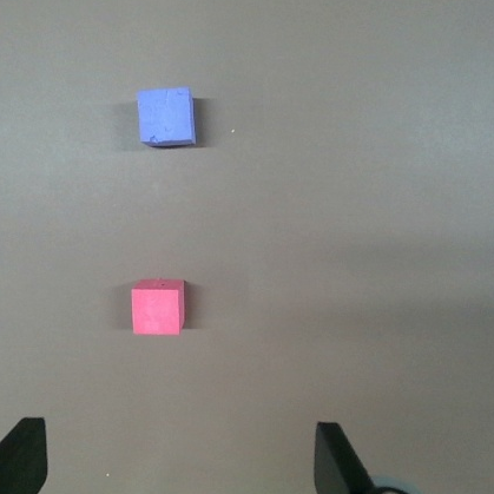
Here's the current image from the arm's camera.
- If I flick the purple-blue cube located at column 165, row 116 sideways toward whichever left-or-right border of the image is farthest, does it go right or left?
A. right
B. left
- A.
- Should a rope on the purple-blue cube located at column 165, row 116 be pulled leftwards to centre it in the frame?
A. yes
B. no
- B.
